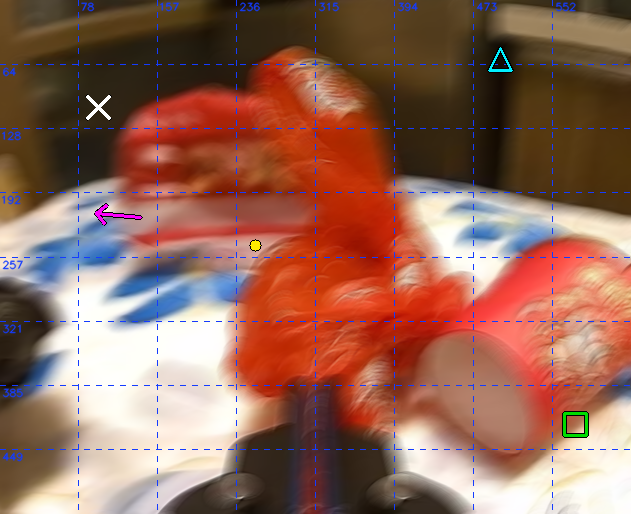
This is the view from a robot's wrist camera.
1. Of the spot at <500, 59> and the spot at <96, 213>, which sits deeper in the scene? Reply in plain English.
The spot at <500, 59>, by depth.
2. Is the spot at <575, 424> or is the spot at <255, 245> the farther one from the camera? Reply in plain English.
It's the spot at <255, 245>.
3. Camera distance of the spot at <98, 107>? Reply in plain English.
Approximately 1089 mm.
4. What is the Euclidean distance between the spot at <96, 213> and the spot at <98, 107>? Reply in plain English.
About 838 mm apart.
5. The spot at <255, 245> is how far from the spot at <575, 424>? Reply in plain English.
Roughly 193 mm.
